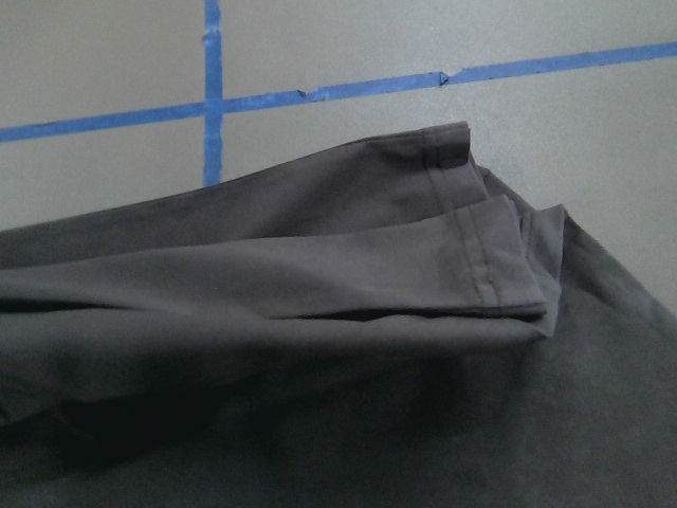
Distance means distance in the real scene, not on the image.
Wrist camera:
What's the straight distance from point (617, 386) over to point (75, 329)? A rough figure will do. about 212 mm
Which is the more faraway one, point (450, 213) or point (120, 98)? point (120, 98)
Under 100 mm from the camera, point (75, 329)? no
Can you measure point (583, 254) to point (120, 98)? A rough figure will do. about 254 mm
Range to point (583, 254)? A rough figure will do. about 217 mm
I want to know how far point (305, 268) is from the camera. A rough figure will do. about 201 mm
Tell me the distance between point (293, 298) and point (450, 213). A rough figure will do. about 81 mm
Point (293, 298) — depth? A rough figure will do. about 196 mm
